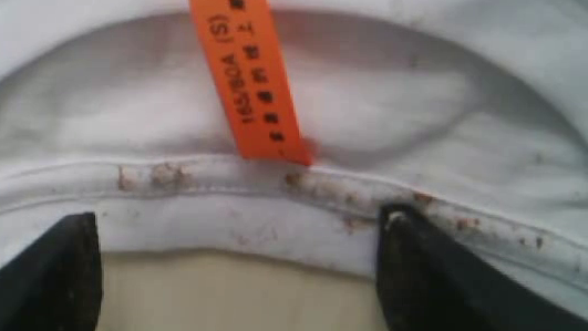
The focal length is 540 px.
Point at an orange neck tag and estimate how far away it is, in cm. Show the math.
Location: (231, 16)
Opposite edges: (209, 67), (279, 46)
Span in the image = sqrt((279 - 209)^2 + (67 - 46)^2) = 73 px
True span: about 1.4 cm
Depth = focal length * true span / span in the image = 540 * 1.4 / 73 = 10.4 cm
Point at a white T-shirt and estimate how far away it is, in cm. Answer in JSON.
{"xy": [48, 93], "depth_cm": 11.9}
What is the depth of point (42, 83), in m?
0.118
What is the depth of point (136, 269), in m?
0.132
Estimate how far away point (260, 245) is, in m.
0.127
